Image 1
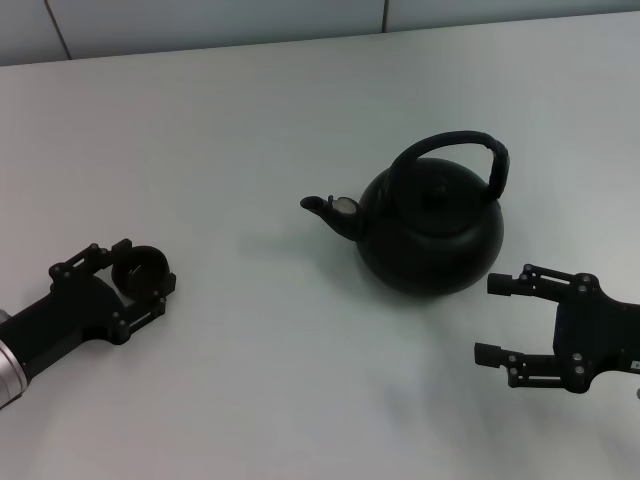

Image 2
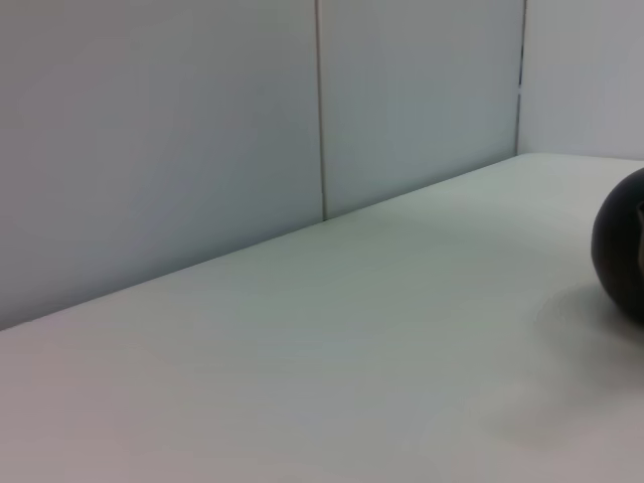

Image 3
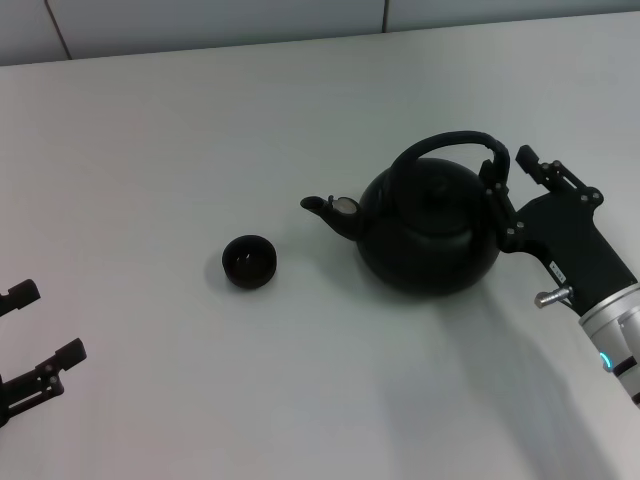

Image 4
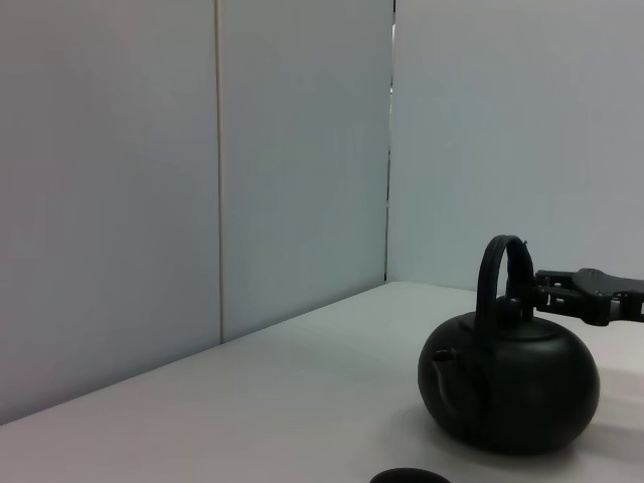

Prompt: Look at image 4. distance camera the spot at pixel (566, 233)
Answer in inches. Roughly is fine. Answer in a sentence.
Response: The camera is 35 in from the spot at pixel (566, 233).

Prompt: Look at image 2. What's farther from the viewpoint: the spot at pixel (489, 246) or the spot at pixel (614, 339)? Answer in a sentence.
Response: The farther one is the spot at pixel (489, 246).

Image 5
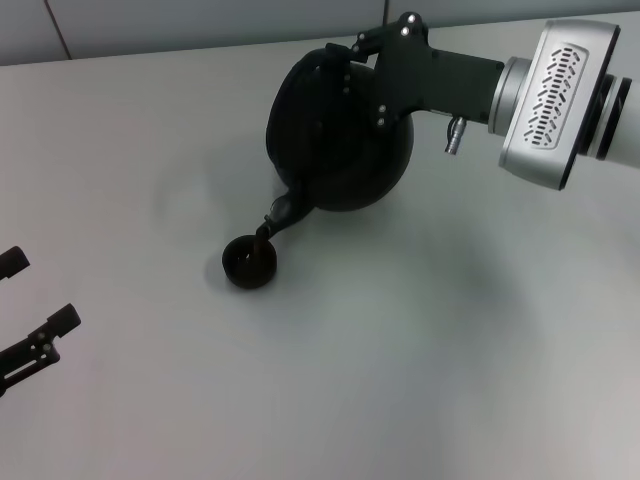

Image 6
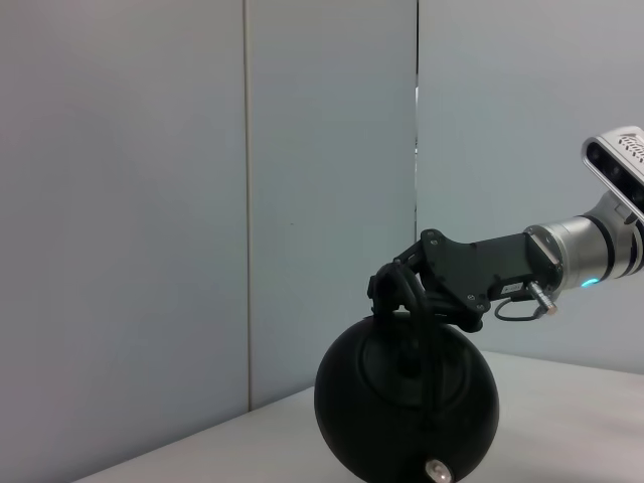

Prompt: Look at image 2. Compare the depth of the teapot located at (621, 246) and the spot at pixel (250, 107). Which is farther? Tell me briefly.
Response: Probably the spot at pixel (250, 107).

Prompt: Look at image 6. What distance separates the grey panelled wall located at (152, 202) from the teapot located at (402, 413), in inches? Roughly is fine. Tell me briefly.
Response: Best guess: 13 in.

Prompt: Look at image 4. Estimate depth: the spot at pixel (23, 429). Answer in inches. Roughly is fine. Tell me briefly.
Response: Around 20 in.

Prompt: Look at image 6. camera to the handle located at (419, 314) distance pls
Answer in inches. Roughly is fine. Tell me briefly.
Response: 17 in from the camera.

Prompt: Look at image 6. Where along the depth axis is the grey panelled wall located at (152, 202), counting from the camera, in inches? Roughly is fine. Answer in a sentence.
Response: The grey panelled wall located at (152, 202) sits about 23 in away.

